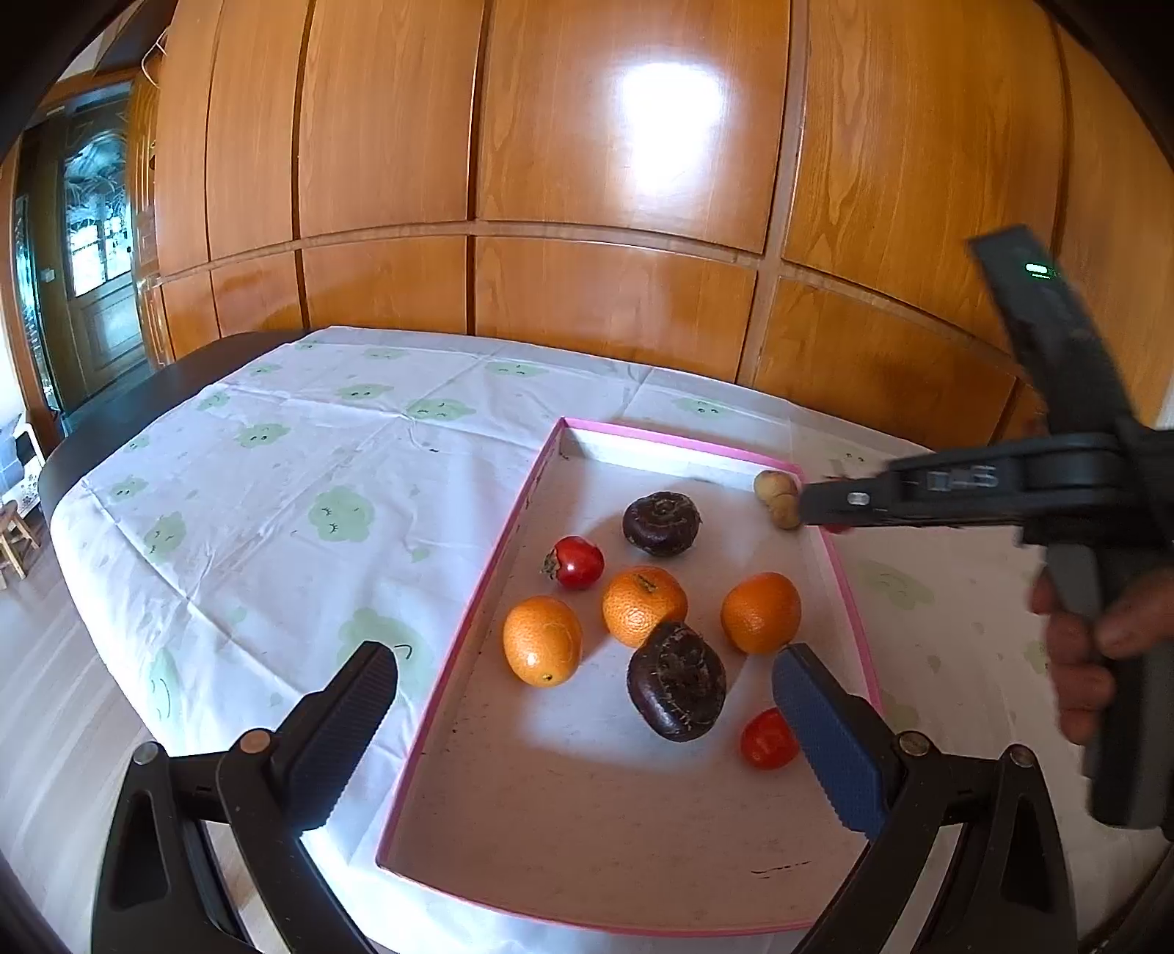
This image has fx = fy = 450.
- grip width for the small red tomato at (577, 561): 2.8 cm
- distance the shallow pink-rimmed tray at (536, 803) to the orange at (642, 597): 9.7 cm
